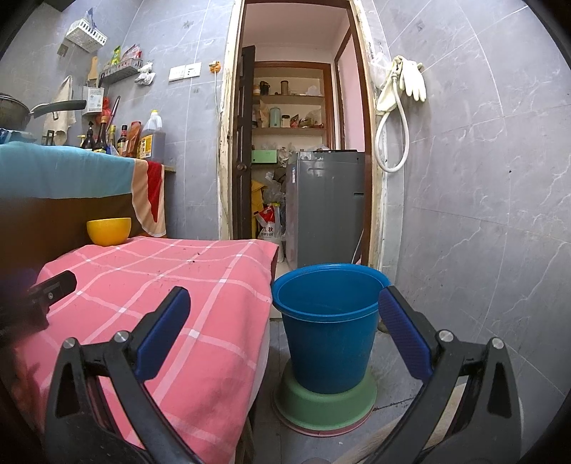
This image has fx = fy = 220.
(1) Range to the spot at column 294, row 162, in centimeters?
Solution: Roughly 133.8 centimeters from the viewpoint.
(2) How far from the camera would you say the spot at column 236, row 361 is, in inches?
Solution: I'd say 7.2 inches.
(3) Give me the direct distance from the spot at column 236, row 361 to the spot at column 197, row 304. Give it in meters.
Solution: My estimate is 0.086 meters.
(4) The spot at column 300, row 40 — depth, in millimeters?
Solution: Close to 1749 millimeters.
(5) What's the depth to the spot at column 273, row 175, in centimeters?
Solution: Around 188.6 centimeters.
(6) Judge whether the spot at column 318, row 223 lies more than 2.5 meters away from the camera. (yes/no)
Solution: no
